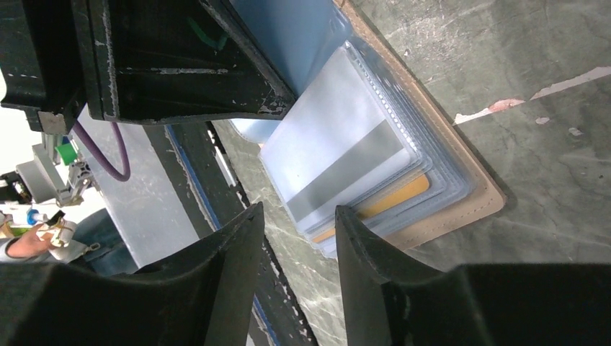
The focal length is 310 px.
Q: How much more distant than the surface at (117, 60) is the surface at (122, 258)? Measure in centimeters.
A: 81.2 cm
Q: How much more distant than the surface at (415, 156) is the surface at (302, 31)? Measure in centimeters.
A: 3.3 cm
Q: How much more distant than the surface at (31, 329) is the surface at (290, 131)? Measure in centimeters.
A: 13.1 cm
Q: Does the surface at (93, 236) fall at a range of less than 190 cm from the camera? True or false?
A: True
Q: Please compute the straight-line distance between the surface at (31, 329) and the surface at (117, 60). Measure in centimeters.
A: 10.4 cm
Q: What's the straight distance from the surface at (290, 131) over to the surface at (93, 236)? Measure in centimeters.
A: 105.3 cm
